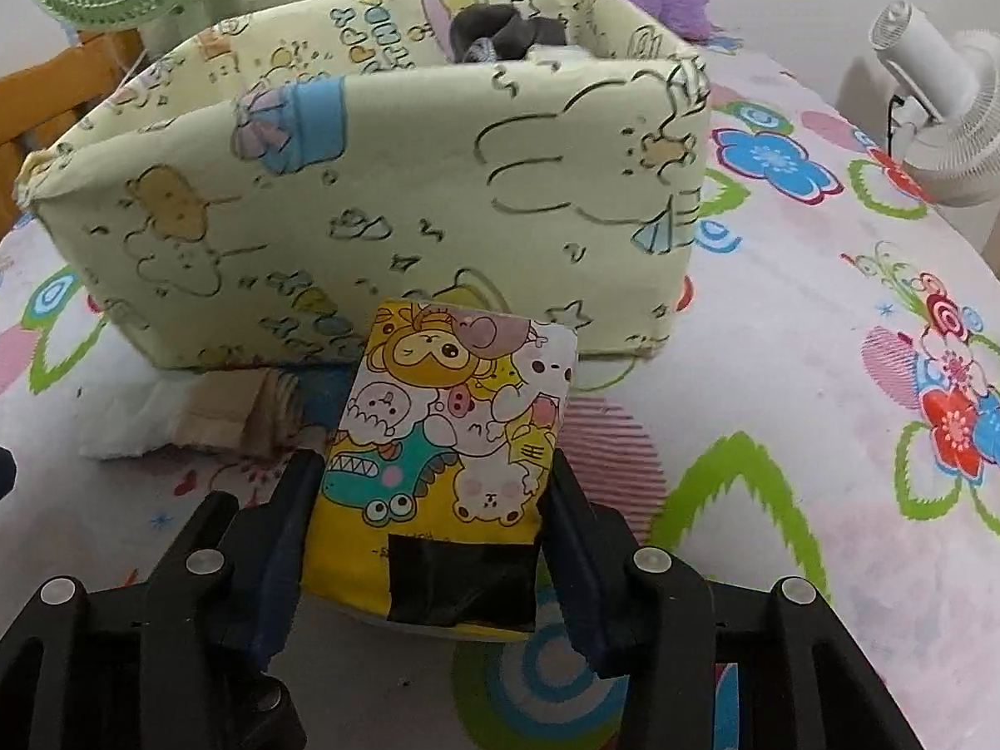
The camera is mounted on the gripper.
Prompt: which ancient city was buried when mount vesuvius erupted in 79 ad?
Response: pompeii

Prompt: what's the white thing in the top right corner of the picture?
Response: it looks like a small white electric fan.

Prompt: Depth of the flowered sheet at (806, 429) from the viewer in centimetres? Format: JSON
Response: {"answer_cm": 12.8}

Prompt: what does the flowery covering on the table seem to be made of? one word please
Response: fabric

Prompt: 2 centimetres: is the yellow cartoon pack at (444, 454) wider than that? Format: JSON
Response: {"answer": true}

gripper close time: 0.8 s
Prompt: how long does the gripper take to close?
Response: 0.8 seconds

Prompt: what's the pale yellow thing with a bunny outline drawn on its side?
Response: it's an open storage bin with cartoon drawings on it.

